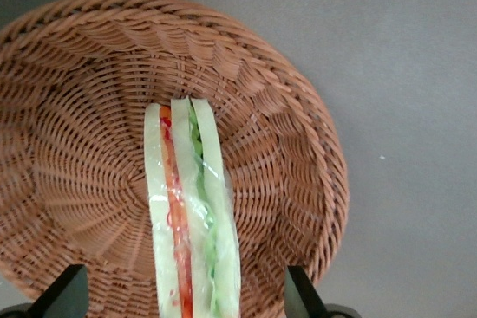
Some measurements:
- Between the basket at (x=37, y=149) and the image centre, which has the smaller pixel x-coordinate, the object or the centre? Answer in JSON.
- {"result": "the object"}
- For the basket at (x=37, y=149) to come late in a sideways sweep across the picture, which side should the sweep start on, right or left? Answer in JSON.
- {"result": "right"}
